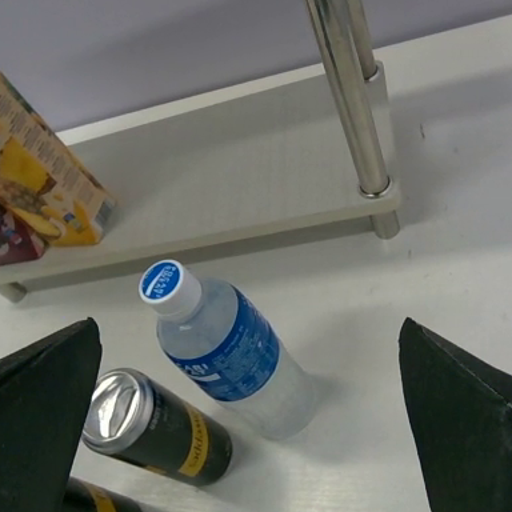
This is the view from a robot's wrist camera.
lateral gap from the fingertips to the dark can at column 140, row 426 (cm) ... left: 7.4
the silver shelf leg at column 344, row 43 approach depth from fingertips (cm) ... 25.5
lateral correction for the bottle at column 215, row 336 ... left
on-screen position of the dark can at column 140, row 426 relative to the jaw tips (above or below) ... below
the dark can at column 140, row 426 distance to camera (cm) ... 33.0
